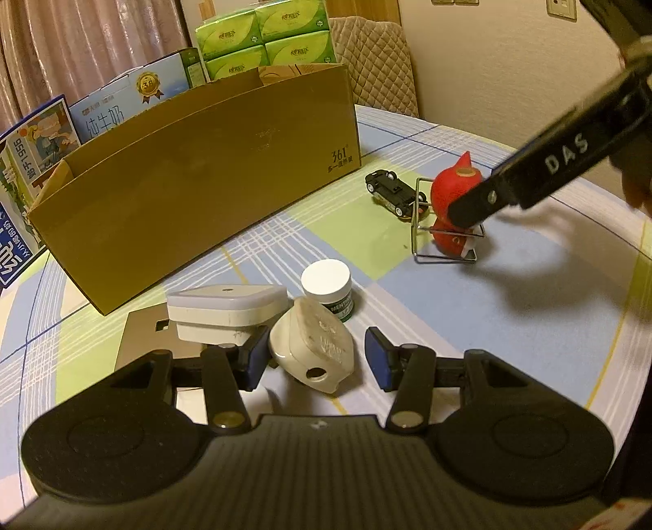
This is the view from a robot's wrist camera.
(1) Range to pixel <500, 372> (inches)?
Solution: approx. 3.0 inches
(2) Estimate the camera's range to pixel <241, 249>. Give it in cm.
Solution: approx. 28.0 centimeters
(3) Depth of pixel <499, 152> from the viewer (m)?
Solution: approx. 0.339 meters
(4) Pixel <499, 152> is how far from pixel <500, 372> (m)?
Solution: approx. 0.369 meters
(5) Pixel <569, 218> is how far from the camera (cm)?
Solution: approx. 22.4 centimeters
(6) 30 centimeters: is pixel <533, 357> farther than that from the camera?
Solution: no
